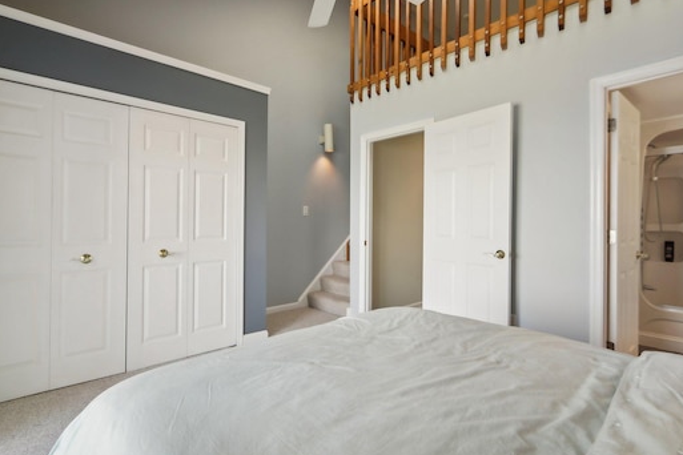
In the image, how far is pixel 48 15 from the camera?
2.76 meters

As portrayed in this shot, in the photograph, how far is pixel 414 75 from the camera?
3.24 m

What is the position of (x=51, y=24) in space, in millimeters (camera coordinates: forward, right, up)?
(2055, -1828, 1277)

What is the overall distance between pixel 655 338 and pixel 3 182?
5.14 meters

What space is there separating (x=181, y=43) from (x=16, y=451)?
3.62m

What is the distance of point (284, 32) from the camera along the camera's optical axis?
175 inches

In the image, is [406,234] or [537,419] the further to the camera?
[406,234]

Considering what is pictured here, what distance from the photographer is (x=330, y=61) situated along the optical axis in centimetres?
500

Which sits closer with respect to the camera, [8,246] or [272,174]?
[8,246]

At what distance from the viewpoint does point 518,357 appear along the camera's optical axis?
1.22 m

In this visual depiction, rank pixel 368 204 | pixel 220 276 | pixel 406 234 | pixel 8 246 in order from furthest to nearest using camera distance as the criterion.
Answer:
pixel 406 234, pixel 368 204, pixel 220 276, pixel 8 246

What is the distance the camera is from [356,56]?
387 cm

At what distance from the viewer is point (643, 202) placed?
14.2 feet

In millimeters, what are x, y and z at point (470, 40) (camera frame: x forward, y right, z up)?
(2818, 993, 1460)

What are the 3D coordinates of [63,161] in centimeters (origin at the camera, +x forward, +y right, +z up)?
(212, -180, 43)

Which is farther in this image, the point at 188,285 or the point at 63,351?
the point at 188,285

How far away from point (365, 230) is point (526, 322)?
1.60 metres

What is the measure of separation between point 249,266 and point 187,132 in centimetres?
128

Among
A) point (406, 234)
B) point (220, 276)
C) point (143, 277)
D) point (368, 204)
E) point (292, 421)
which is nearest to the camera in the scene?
point (292, 421)

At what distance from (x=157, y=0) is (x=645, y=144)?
5.03m

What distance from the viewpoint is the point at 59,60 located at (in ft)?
6.88

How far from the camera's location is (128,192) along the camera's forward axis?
2.42 metres

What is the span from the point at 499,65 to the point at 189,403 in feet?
9.59
